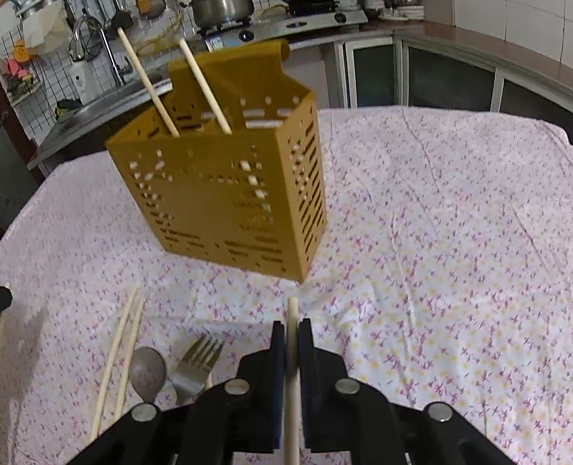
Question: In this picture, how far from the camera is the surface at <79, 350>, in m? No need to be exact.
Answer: 0.22 m from the camera.

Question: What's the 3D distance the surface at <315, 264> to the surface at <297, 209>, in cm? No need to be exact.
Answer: My estimate is 7 cm.

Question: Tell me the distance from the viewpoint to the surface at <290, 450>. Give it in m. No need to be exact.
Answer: The camera is 0.10 m from the surface at <290, 450>.

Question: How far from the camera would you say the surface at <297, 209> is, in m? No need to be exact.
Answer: Roughly 0.20 m.

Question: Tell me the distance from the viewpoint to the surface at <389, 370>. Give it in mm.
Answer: Roughly 177 mm.

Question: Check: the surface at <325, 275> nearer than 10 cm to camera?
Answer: no

